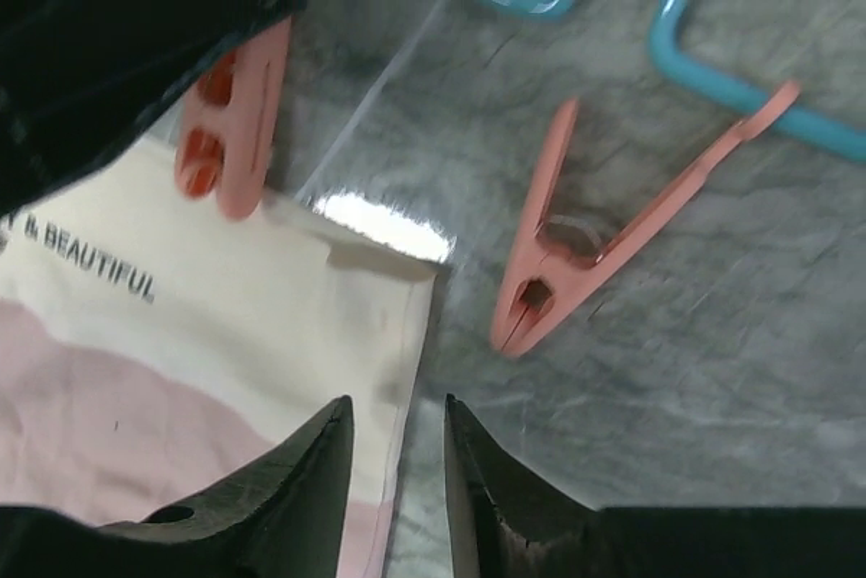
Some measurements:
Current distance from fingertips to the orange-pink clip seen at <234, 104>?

The fingertips are 3.4 inches from the orange-pink clip seen at <234, 104>.

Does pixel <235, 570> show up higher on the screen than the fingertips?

No.

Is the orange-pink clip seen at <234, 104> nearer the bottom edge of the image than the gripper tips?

No.

